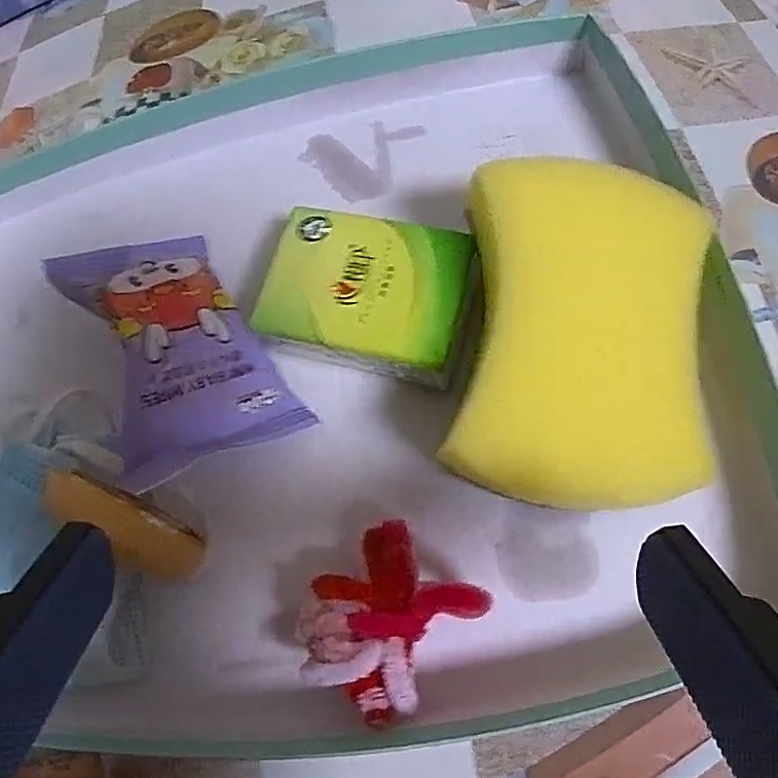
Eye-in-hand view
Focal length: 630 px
If sunlight bounced off a mirror at the yellow sponge and landed on the green packet at x=367, y=292, which way in the frame would the reflected light travel, right or left?
left

To bring the purple pouch into the middle of the view after focusing on the green packet at x=367, y=292, should I tell the operator to pan left or right?
left

Along the camera's left-right direction, which way would the yellow sponge have to move to get farther from the purple pouch: right or left?
right

